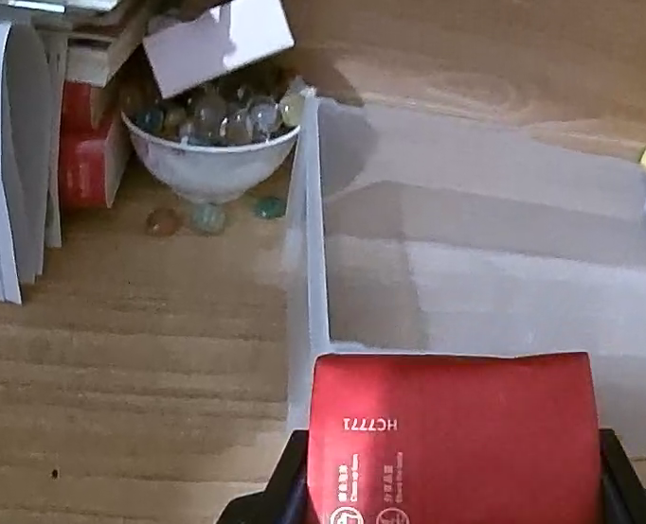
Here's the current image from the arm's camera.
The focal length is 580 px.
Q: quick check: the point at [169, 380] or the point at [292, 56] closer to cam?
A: point at [169, 380]
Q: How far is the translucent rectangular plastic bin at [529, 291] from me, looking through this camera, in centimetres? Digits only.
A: 31.8
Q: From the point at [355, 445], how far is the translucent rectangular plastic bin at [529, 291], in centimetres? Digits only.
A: 24.5
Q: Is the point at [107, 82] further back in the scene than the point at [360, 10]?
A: No
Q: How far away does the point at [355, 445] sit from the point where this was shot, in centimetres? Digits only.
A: 10.2
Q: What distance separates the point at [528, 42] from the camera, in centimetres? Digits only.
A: 36.2
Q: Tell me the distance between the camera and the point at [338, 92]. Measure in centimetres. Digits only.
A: 37.8
